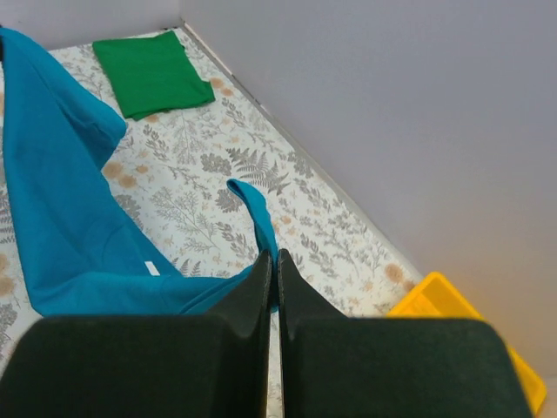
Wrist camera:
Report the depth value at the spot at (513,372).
About 3.1 centimetres.

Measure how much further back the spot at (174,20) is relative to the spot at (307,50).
About 28.8 centimetres.

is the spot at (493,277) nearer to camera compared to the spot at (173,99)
Yes.

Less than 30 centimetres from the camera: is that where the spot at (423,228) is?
No.

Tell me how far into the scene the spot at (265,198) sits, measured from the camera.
About 69.1 centimetres.

